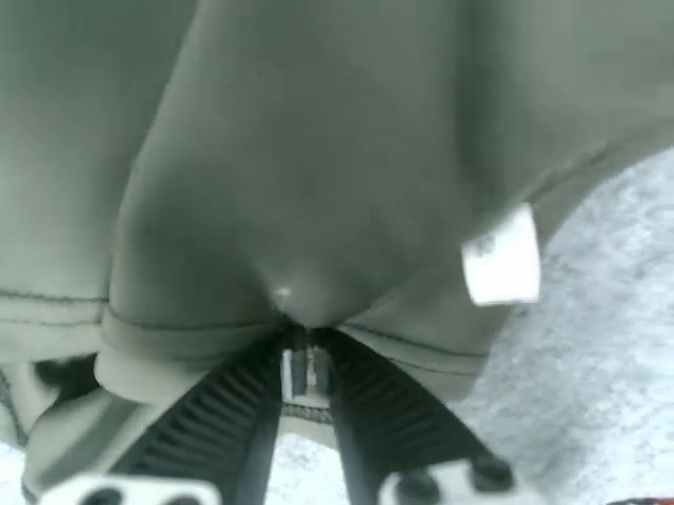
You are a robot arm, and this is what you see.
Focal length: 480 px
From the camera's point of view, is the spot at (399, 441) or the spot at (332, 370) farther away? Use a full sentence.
Of the spot at (332, 370) and the spot at (399, 441), the one sitting further away is the spot at (332, 370).
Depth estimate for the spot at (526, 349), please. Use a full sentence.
The camera sees the spot at (526, 349) at a depth of 14.8 centimetres.
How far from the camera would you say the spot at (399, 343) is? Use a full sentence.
In this image, the depth of the spot at (399, 343) is roughly 13.6 centimetres.
